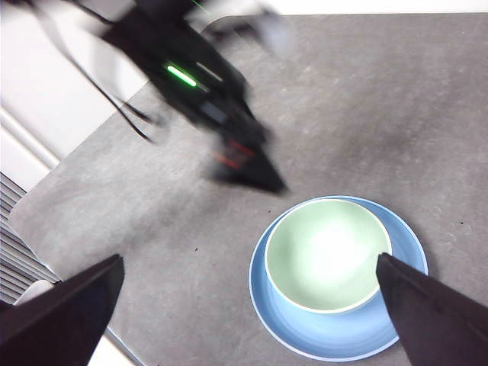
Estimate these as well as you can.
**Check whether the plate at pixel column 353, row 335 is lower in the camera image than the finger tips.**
yes

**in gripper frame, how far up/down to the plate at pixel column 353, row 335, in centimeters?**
down by 20.9 centimetres

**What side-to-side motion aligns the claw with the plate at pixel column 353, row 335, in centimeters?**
right by 10.8 centimetres

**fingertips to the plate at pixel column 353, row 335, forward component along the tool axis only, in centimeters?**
~17.5 centimetres

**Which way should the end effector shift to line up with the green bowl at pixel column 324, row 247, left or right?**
right

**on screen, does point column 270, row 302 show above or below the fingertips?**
below

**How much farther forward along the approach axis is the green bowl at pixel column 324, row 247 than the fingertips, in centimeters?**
~26.9 centimetres

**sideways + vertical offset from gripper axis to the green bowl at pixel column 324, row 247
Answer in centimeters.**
right by 9.3 centimetres / down by 16.1 centimetres

